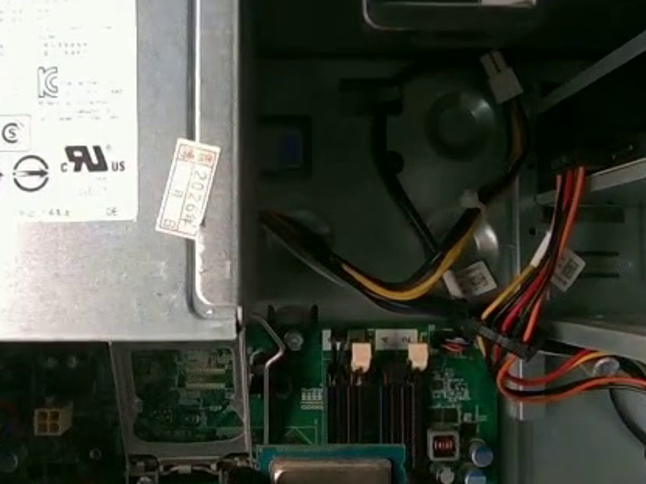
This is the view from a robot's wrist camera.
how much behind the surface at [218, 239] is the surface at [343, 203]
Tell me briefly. The front-to-back separation from the surface at [218, 239] back to the surface at [343, 203] is 15.8 cm.
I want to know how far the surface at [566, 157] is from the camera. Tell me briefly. The z-distance from the camera to the surface at [566, 157] is 20.8 cm.
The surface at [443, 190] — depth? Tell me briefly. The range from the camera to the surface at [443, 190] is 26.0 cm.
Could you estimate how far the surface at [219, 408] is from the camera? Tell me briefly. From the viewpoint of this photo, the surface at [219, 408] is 23.6 cm away.
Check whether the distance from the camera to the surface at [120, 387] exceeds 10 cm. Yep.
